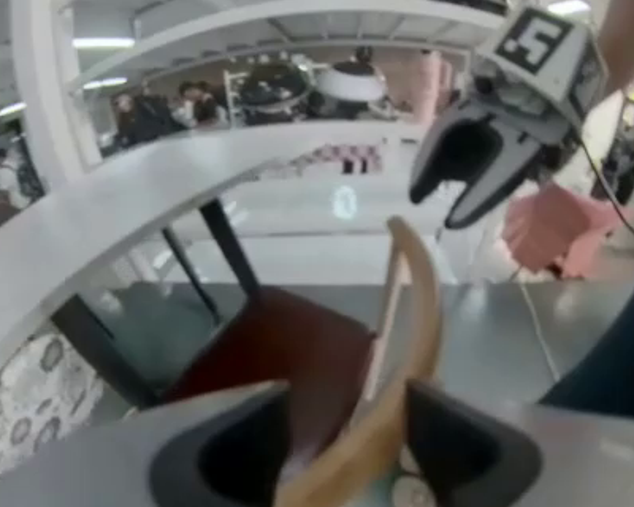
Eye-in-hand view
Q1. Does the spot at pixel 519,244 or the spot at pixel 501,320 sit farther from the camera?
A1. The spot at pixel 519,244.

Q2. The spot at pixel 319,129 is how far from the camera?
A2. Approx. 77.4 cm.

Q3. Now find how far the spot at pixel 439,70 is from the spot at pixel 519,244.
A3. Approx. 105.6 cm.

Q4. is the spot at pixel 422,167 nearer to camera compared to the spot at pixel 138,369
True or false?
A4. True.

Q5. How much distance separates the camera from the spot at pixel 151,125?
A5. Approx. 116.1 cm.

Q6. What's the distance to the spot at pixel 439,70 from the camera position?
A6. Approx. 63.3 cm.

